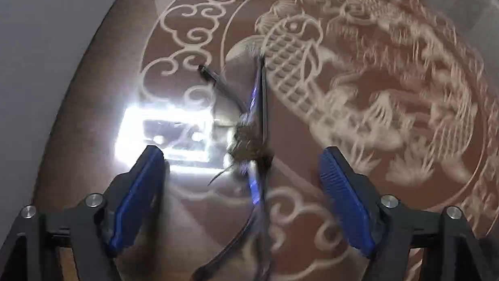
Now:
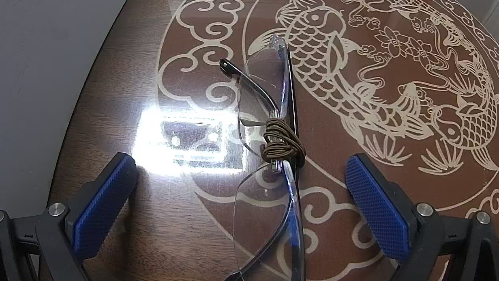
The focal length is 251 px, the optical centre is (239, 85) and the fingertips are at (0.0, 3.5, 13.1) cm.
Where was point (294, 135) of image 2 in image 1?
[263, 138]
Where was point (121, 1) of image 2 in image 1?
[108, 4]
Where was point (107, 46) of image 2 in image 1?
[93, 48]
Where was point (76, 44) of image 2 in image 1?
[64, 46]
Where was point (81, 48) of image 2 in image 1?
[68, 50]
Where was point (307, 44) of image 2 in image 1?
[284, 51]
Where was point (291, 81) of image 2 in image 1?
[263, 87]
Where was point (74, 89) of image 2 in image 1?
[61, 90]
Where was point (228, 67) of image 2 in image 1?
[205, 72]
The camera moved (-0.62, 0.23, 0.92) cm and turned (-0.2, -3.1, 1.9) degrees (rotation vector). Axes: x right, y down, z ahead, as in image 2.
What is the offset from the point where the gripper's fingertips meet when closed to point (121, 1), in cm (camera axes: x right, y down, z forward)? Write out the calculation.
Same point in image 1: (108, 4)
Lens distortion: too large to triangulate
Estimated depth ≈ 19.0 cm
Right of the camera ≈ -10.2 cm
Down from the camera ≈ -7.1 cm
From the fingertips = (right, down, depth) - fingertips = (-10.2, -7.1, 19.0) - (0.0, 3.5, 13.1) = (-10.2, -10.6, 5.9) cm
Between the fingers? no
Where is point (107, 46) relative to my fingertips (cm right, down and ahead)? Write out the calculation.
Same point in image 1: (93, 48)
Lens distortion: too large to triangulate
Estimated depth ≈ 16.9 cm
Right of the camera ≈ -10.0 cm
Down from the camera ≈ -2.9 cm
From the fingertips = (right, down, depth) - fingertips = (-10.0, -2.9, 16.9) - (0.0, 3.5, 13.1) = (-10.0, -6.4, 3.8) cm
Between the fingers? no
